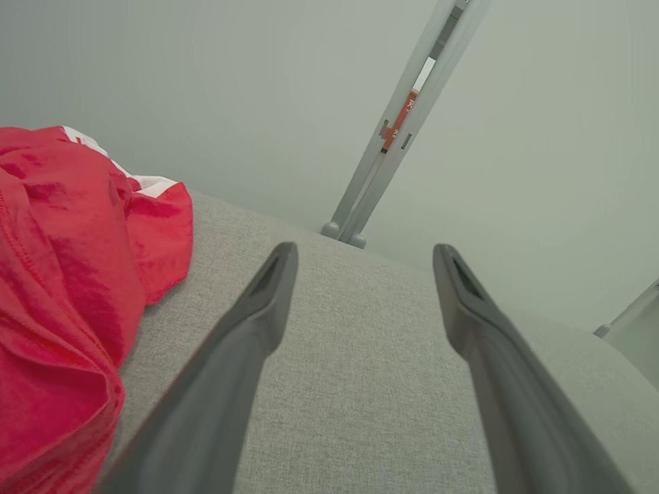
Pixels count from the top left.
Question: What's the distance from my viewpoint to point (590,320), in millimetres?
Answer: 1035 mm

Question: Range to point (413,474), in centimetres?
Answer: 23.2 cm

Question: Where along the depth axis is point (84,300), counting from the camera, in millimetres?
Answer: 199 mm

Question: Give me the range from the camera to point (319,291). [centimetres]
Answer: 35.2 cm

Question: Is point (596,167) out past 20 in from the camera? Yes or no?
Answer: Yes

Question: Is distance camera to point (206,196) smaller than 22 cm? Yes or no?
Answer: No

